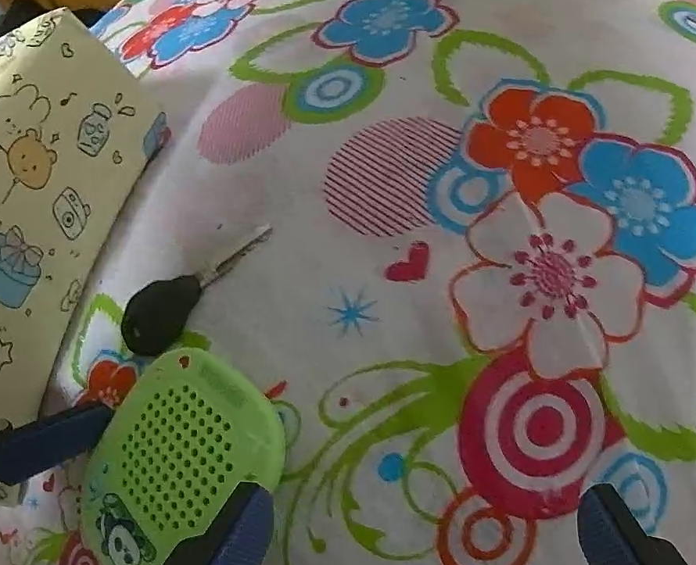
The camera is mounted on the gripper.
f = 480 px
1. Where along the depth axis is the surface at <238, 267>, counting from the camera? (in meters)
Roughly 0.19 m from the viewpoint.
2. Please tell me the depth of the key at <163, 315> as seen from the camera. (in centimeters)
About 18 cm from the camera.
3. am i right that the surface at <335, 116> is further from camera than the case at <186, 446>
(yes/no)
yes
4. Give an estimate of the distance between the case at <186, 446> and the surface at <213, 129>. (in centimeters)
16 cm or so.
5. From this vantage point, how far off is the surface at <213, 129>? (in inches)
9 in, roughly.
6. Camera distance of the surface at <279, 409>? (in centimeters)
Depth: 16 cm.
